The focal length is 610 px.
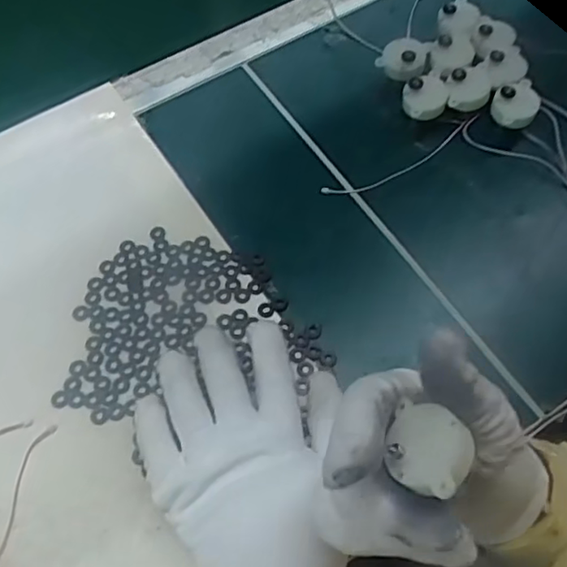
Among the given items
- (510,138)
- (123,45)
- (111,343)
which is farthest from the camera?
(123,45)

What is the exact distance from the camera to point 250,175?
1.486 ft

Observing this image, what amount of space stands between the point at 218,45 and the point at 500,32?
224mm

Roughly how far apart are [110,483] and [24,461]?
53mm

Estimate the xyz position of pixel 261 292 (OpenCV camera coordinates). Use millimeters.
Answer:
(-15, 6, 407)

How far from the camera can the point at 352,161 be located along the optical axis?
17.79 inches

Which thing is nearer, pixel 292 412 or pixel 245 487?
pixel 245 487

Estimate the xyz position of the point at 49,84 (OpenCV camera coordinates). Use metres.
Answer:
(-0.413, -0.352, 1.088)

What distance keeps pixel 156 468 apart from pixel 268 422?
0.066m

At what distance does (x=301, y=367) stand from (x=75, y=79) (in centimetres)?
91.2

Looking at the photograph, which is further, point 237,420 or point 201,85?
point 201,85

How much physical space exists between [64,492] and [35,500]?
16 mm

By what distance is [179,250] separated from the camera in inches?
16.58

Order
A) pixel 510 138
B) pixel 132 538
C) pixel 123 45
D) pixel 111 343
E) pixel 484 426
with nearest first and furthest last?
pixel 484 426
pixel 132 538
pixel 111 343
pixel 510 138
pixel 123 45

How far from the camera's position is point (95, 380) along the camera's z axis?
38.0 cm

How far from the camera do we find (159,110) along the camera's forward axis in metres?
0.483

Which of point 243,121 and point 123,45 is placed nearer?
point 243,121

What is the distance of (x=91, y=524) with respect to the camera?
34.4cm

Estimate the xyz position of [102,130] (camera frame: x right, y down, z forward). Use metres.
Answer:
(-0.139, -0.117, 0.473)

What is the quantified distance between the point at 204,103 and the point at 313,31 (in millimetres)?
122

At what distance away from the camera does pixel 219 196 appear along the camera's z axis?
0.441m

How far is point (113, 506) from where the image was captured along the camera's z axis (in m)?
0.348

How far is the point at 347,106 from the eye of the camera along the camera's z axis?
477mm
